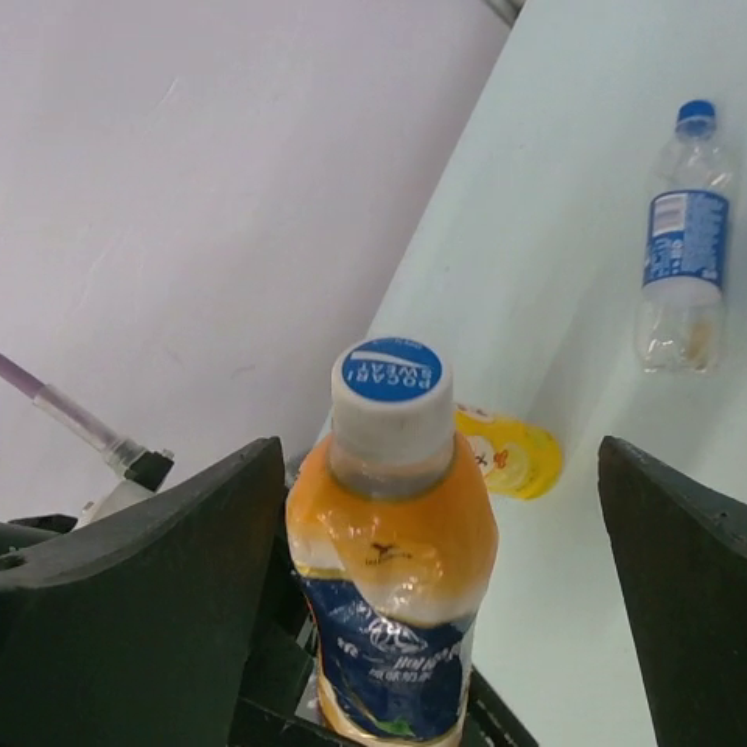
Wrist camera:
is the dark blue label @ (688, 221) down or up from the pale whitish cap @ (391, 382) in the photo? one word answer
Answer:
up
Is the dark blue label closer to the camera than the pale whitish cap @ (391, 382)? Answer closer if so, farther if not.
Answer:
farther
To reach the pale whitish cap @ (391, 382), does the dark blue label need to go left or right, judging by the image?
Answer:
left
